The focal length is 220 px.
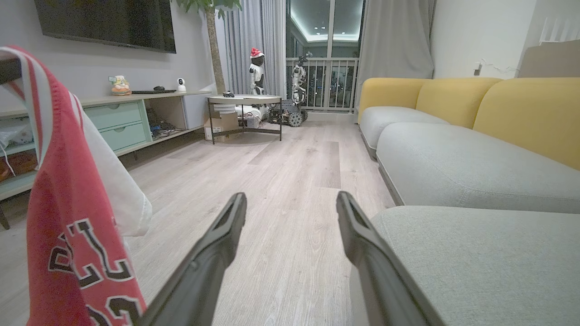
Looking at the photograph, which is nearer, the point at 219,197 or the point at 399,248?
the point at 399,248

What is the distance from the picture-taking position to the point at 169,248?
90.5 cm

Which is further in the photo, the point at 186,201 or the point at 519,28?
the point at 519,28

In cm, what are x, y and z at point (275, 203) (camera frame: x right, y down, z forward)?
(-7.7, 22.5, 124.5)

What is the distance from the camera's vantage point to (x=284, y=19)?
11.484 feet

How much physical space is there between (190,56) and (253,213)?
2498 mm

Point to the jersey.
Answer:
(68, 217)

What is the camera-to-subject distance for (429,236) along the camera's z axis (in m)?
0.415

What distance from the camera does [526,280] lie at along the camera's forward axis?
0.295 m

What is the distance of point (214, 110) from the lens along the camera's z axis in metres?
2.388

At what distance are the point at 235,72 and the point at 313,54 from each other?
138.7 centimetres

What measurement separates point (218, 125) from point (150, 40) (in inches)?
39.09

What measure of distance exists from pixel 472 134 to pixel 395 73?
2483 mm

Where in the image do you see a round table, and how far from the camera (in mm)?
[244,99], 2273 mm

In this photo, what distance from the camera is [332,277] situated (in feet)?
2.536

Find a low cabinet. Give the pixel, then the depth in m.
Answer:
(127,117), 1.565 m

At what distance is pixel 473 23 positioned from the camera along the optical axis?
2.181m

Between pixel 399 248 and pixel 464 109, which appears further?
pixel 464 109

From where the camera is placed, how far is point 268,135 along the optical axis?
2.811 m

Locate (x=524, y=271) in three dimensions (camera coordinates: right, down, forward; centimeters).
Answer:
(33.7, 15.5, 31.1)
